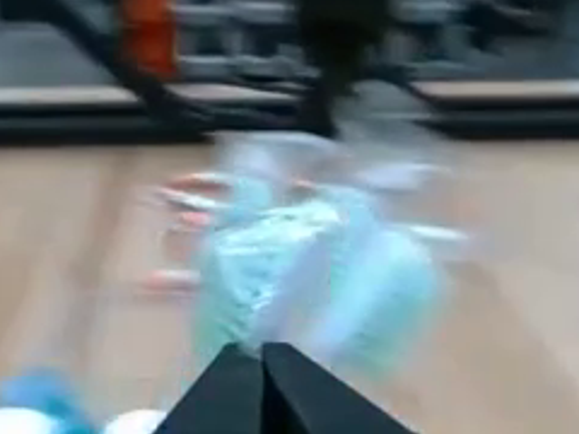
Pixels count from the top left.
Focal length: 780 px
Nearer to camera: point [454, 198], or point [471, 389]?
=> Going with point [471, 389].
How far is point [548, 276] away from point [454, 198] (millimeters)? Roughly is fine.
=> Roughly 116 mm in a straight line.
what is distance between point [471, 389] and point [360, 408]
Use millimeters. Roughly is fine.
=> Roughly 315 mm in a straight line.
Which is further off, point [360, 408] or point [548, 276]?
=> That would be point [548, 276].
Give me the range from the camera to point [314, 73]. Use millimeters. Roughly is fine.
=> 673 mm.
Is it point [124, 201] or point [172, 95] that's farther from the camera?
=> The farther one is point [172, 95].
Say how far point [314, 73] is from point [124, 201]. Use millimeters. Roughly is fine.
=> It comes to 209 mm.
